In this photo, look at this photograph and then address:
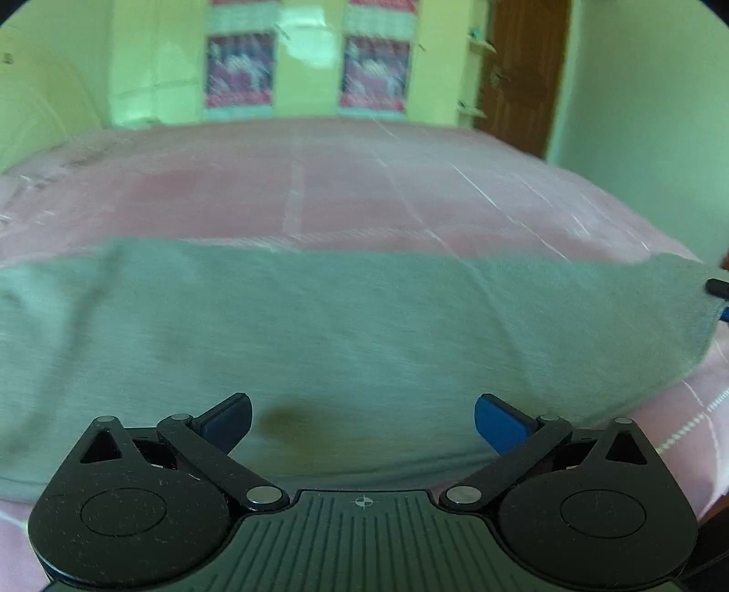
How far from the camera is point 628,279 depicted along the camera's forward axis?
345mm

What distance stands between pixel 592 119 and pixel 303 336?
304.9 centimetres

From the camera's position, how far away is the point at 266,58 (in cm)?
140.0

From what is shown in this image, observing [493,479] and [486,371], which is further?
[486,371]

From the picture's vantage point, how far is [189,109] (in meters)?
1.47

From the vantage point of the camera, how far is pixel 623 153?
174.9 cm

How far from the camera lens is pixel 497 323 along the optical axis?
9.20 inches

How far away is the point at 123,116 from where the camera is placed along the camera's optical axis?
53.39 inches

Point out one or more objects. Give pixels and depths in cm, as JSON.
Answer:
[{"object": "brown door", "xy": [520, 73], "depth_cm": 198.2}, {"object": "pink bedspread", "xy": [365, 191], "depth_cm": 47.0}, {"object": "grey pants", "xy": [356, 328], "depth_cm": 22.1}]

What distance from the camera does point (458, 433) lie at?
162mm

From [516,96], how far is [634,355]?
279.3cm

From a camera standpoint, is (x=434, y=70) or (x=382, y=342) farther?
(x=434, y=70)

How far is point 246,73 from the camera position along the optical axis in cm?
143.1

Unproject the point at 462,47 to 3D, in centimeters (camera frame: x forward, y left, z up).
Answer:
(151.1, -60.3, 162.2)

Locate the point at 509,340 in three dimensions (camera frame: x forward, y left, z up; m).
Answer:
(0.220, -0.101, -0.015)

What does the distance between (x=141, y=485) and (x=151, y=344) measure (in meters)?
0.17

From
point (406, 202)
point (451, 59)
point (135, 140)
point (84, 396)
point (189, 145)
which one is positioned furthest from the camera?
point (451, 59)

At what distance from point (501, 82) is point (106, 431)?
9.592 ft
